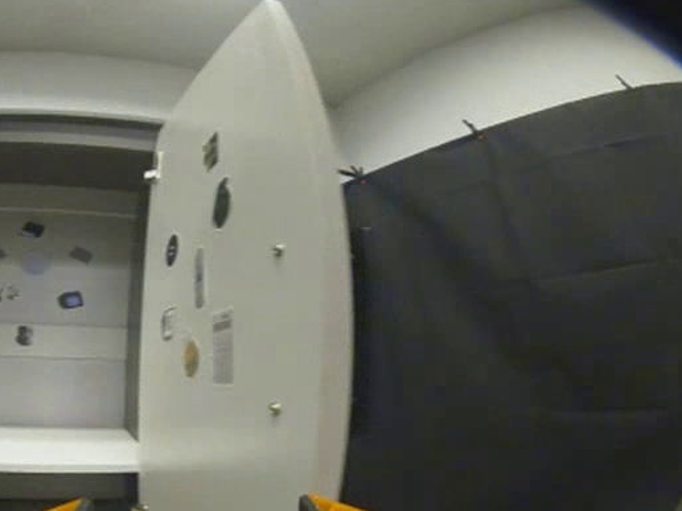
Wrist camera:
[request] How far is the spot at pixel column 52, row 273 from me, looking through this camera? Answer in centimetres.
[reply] The depth is 66.1 cm.
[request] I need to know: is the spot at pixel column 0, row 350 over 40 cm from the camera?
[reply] Yes.
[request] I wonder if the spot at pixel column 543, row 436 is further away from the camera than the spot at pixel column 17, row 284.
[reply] Yes.
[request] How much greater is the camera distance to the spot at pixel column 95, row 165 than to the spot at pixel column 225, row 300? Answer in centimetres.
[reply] The gap is 36.1 cm.
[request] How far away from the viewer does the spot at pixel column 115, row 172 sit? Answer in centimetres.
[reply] Approximately 67.3 cm.
